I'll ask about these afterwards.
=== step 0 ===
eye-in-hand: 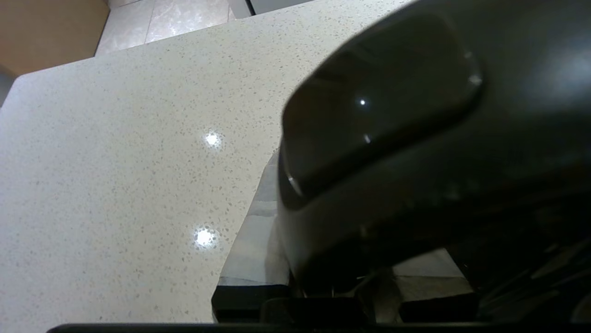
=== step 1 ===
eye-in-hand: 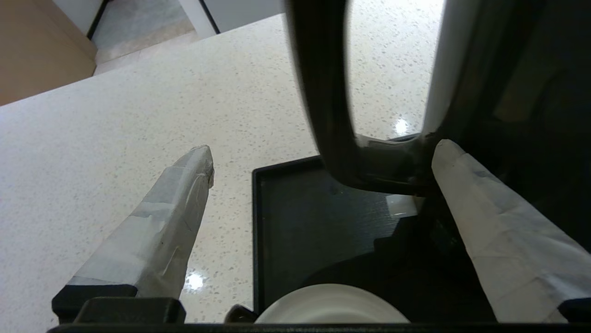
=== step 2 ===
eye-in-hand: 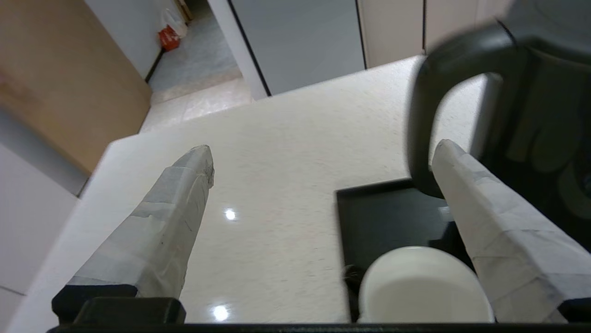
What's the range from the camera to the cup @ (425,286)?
9.0 inches
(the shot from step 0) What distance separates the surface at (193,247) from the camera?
12.8 inches
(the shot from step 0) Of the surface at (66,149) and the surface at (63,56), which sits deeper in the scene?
The surface at (63,56)
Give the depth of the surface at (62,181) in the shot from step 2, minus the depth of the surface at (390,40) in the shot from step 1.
61.3 inches
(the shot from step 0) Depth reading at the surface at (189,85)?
17.2 inches
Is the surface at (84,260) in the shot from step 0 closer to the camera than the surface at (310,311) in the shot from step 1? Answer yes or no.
No
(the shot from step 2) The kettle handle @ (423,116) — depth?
8.4 inches
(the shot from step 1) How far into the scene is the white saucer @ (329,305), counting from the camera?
5.6 inches
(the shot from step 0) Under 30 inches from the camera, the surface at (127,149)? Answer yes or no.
Yes
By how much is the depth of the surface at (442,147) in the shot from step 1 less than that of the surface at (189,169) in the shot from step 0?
9.4 inches
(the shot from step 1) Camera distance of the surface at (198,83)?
17.7 inches
